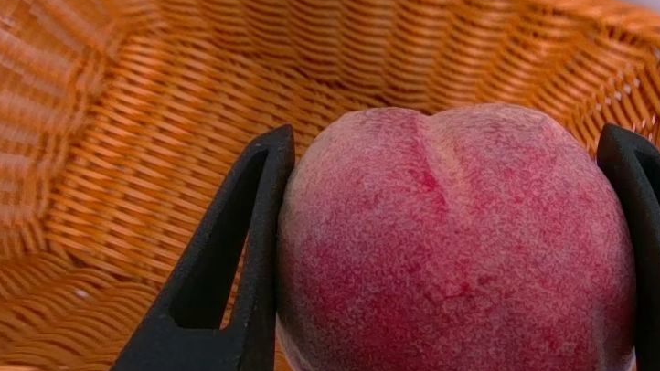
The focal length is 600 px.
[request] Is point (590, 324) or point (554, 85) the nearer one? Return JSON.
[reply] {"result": "point (590, 324)"}
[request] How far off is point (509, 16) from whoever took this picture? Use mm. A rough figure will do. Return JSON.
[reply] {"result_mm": 230}
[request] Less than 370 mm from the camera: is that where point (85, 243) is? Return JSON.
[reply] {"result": true}
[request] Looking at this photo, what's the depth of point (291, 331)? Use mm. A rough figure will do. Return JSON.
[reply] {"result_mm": 100}
